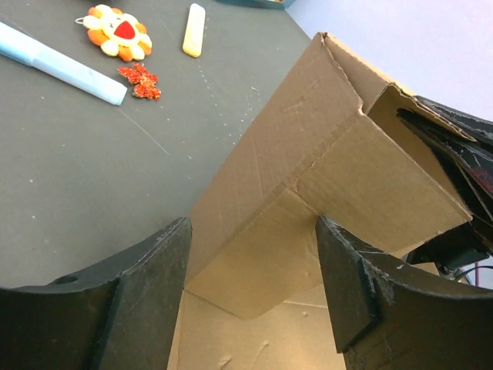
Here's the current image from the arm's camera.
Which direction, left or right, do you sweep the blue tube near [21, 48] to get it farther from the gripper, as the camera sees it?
left
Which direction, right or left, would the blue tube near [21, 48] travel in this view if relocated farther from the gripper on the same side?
left
